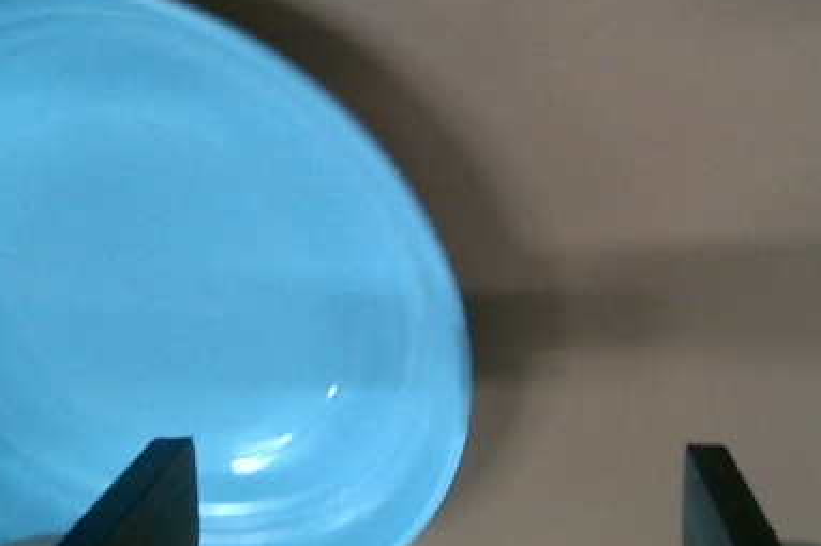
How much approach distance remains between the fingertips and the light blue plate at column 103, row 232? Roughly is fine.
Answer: ~7 centimeters
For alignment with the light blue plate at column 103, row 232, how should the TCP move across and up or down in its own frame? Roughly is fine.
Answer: left by 10 centimeters, up by 3 centimeters
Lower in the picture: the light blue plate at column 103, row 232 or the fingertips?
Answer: the fingertips
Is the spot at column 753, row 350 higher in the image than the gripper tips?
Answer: yes
